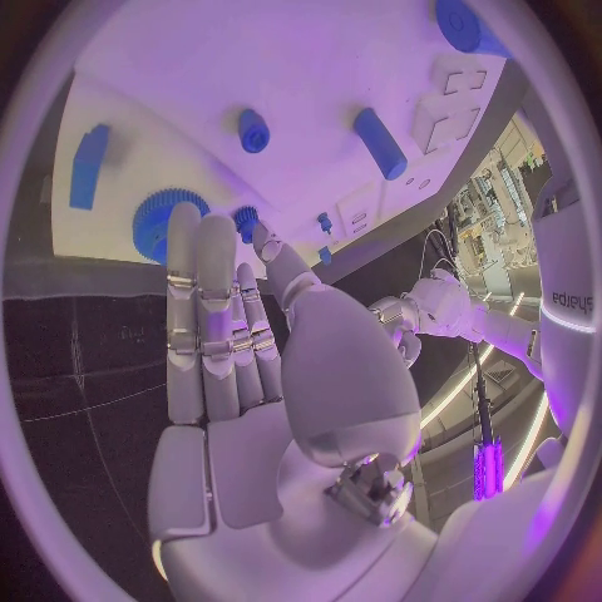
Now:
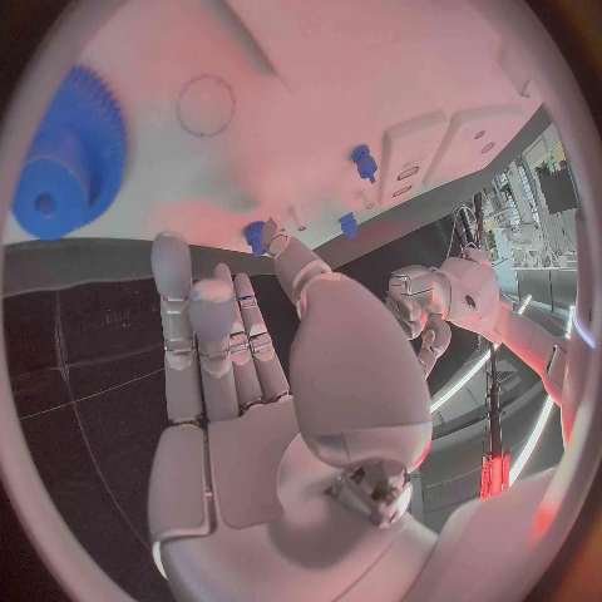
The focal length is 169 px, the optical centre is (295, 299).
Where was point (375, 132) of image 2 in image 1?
[329, 205]
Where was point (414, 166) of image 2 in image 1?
[362, 213]
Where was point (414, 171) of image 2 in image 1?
[363, 216]
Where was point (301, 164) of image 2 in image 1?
[288, 228]
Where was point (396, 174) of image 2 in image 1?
[351, 221]
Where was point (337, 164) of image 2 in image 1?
[309, 224]
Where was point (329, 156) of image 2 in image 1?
[303, 222]
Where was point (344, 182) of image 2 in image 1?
[315, 231]
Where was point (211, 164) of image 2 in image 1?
[242, 234]
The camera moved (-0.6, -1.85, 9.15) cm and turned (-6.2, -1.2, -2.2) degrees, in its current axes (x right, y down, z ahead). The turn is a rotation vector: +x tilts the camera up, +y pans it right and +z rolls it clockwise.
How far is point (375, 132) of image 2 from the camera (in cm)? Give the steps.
In image 1: (329, 205)
Lens distortion: too large to triangulate
Depth by eye ≈ 8.5 cm
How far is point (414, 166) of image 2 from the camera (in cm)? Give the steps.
In image 1: (362, 213)
Lens distortion: too large to triangulate
Depth by eye ≈ 11.7 cm
